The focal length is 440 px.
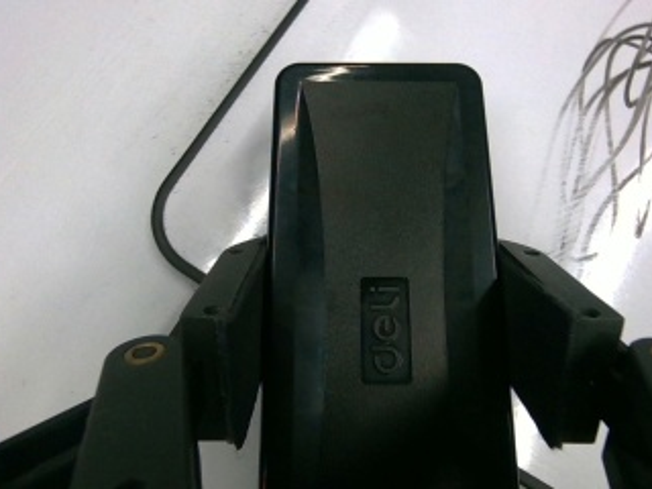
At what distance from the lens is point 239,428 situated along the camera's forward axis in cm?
7.1

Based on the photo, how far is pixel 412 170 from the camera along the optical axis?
0.086 meters

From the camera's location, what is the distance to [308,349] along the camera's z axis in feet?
0.255

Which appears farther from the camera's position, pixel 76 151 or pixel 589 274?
pixel 76 151

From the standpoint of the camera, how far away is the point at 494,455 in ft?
0.241

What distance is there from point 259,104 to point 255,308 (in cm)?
8.3

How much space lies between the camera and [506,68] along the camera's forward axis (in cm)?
13.6

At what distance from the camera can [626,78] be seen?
132 mm

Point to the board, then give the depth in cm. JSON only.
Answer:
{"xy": [561, 100], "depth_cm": 13.2}

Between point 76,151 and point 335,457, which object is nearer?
point 335,457

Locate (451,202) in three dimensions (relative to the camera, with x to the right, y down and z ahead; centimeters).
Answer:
(2.4, -0.8, 8.4)

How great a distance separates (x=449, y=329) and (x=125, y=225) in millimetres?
104

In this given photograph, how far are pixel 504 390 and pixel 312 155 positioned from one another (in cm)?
5.6

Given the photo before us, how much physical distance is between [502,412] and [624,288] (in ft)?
0.226

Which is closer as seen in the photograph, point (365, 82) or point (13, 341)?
point (365, 82)

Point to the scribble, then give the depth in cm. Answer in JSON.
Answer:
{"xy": [638, 113], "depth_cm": 12.9}

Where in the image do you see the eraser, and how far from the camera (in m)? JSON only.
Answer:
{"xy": [382, 253], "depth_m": 0.082}

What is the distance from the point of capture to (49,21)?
0.157 metres

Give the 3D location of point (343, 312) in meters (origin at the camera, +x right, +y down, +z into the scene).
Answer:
(0.003, 0.012, 0.080)

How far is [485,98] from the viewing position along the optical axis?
13.4cm
